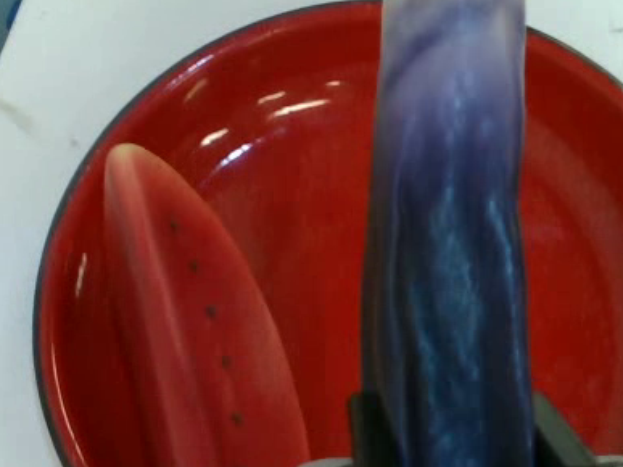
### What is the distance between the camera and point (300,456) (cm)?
Point (300,456) sits about 32.8 centimetres away.

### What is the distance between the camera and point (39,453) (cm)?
Point (39,453) sits about 36.0 centimetres away.

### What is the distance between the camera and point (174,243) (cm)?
Point (174,243) sits about 31.2 centimetres away.

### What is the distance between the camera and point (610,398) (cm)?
Point (610,398) sits about 35.2 centimetres away.

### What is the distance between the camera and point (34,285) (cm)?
Point (34,285) sits about 38.4 centimetres away.

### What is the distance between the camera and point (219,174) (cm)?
Point (219,174) sits about 39.0 centimetres away.

